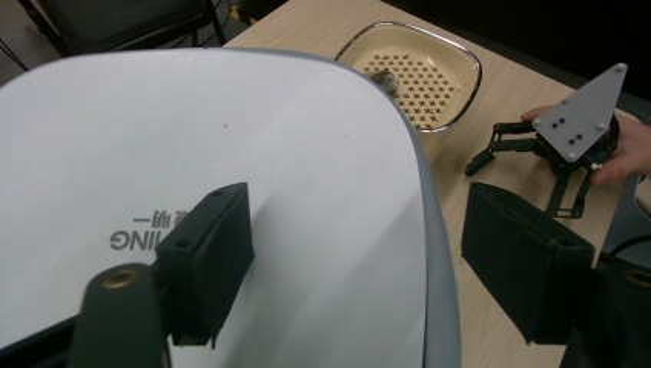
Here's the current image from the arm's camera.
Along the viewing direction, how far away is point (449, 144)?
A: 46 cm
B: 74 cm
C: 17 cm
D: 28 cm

A

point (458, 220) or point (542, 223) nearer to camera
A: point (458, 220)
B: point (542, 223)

B

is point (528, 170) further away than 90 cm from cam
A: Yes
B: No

B

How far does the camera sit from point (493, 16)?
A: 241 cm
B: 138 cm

B

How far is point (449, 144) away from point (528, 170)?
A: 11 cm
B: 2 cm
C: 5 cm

A

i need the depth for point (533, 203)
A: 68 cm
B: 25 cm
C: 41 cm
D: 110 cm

C

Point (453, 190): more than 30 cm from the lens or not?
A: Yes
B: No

A

